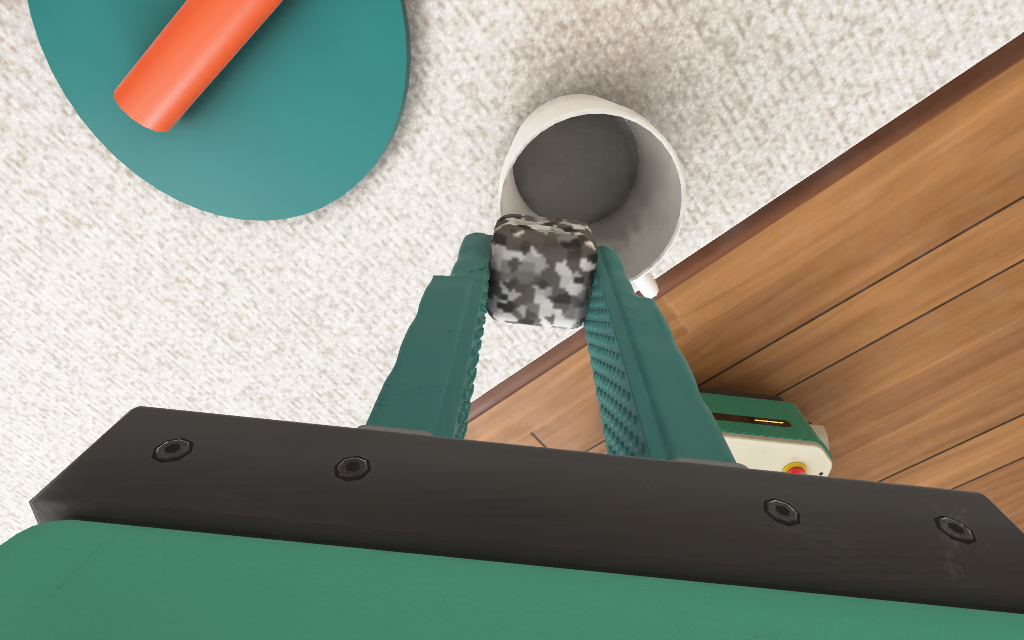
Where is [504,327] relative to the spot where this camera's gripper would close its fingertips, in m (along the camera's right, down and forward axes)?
(-0.015, 0.024, 0.126)

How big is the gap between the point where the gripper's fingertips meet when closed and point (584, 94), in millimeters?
108

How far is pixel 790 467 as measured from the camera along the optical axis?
41.05 inches

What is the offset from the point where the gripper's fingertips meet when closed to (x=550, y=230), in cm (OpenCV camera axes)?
(0.3, -1.0, -2.9)

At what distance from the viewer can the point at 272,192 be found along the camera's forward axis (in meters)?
0.289

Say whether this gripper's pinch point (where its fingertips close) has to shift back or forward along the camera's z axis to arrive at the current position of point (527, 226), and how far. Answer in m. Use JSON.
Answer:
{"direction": "back", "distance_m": 0.027}

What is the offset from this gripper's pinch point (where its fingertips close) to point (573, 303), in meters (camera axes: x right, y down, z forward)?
(0.011, 0.014, -0.027)

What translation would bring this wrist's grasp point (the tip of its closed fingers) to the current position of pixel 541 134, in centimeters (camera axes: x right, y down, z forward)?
(0.5, -7.7, 7.1)

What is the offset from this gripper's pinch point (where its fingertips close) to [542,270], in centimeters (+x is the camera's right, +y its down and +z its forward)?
(0.0, 0.3, -3.2)

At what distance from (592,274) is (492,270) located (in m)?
0.033

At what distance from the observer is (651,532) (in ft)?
0.221

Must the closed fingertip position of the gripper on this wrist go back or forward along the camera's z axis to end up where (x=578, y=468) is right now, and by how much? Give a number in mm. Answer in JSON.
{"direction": "back", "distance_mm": 131}

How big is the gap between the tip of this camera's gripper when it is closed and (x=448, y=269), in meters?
0.120

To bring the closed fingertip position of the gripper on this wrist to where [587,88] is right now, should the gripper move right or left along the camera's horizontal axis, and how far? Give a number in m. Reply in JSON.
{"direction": "right", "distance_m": 0.028}

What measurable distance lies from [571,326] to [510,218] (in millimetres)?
43

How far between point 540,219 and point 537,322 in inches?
1.44

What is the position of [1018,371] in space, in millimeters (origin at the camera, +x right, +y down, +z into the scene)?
(1119, 114, 1181)

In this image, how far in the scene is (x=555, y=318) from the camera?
0.601 ft

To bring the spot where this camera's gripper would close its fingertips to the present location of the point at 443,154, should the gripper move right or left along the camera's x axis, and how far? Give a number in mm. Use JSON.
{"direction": "left", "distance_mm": 47}

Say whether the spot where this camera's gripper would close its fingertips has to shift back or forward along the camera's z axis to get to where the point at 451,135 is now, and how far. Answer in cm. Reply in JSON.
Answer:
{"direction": "forward", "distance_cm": 7.5}
